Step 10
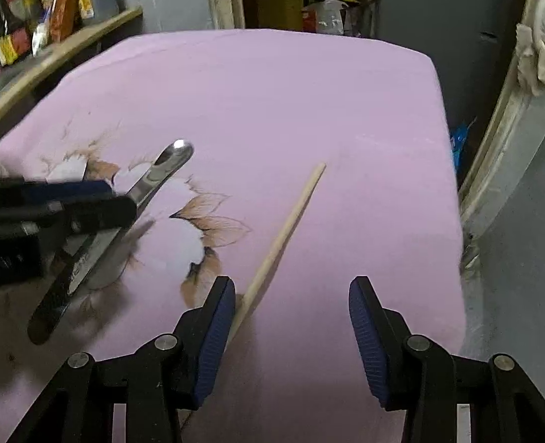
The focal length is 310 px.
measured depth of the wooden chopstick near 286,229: 156 mm
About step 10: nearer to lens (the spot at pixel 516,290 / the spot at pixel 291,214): The spot at pixel 291,214
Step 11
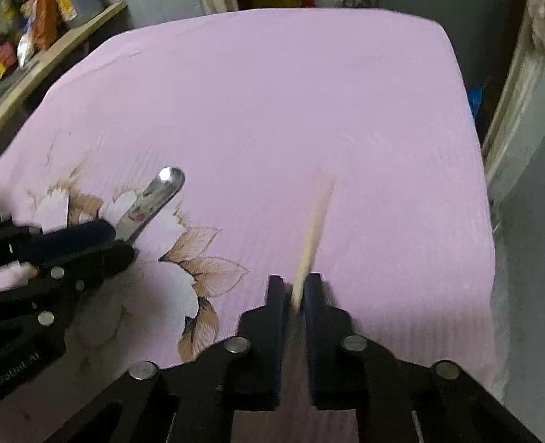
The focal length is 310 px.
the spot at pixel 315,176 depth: 155 mm
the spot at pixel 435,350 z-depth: 103 mm
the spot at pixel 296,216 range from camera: 145 mm
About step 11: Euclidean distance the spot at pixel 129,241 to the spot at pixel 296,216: 92 mm
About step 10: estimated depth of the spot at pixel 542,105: 461 mm
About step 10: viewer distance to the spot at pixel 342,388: 107 mm
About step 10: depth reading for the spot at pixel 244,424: 100 mm
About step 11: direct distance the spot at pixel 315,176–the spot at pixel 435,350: 102 mm
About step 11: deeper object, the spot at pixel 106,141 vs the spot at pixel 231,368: The spot at pixel 106,141
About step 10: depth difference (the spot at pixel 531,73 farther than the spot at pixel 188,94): 129 mm
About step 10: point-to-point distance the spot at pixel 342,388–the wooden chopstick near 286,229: 82 mm
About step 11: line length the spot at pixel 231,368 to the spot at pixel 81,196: 167 mm
